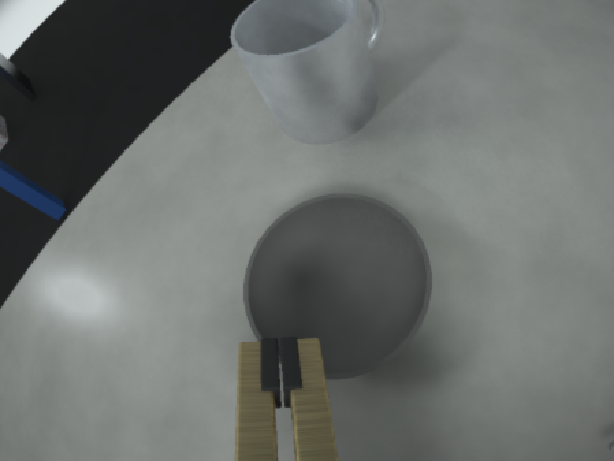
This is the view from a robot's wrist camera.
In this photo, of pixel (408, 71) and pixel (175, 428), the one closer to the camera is pixel (175, 428).
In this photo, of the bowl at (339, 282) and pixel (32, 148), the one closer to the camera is the bowl at (339, 282).
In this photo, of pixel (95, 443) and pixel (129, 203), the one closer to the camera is pixel (95, 443).
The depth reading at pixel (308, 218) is 230 mm.
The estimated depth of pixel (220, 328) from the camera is 235 mm.
